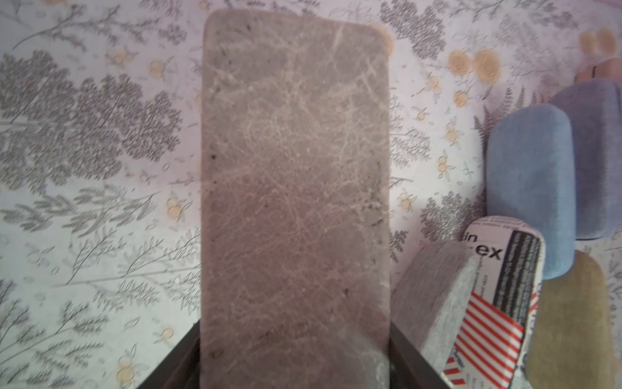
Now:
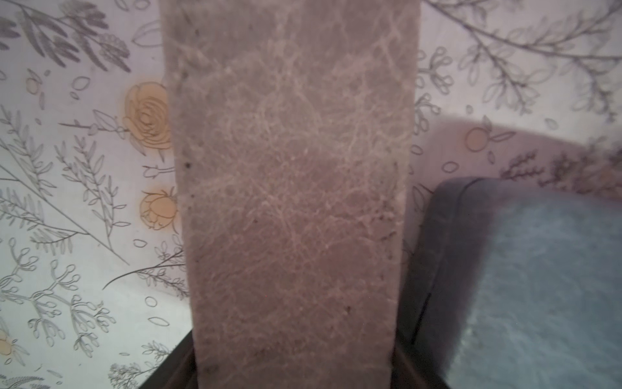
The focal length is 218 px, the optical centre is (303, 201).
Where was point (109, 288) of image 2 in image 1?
out of view
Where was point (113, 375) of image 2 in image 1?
out of view
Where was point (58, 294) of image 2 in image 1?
out of view
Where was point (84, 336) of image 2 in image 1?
out of view
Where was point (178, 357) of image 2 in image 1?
on the gripper
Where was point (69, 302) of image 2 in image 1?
out of view
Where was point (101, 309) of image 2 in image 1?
out of view
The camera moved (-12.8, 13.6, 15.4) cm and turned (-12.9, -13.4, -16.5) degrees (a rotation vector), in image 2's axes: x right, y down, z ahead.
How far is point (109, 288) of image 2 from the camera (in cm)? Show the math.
Match in image 1: out of view, so can't triangulate
Depth by eye ≈ 11.5 cm
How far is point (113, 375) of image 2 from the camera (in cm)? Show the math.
Match in image 1: out of view, so can't triangulate
Depth by eye ≈ 12.7 cm
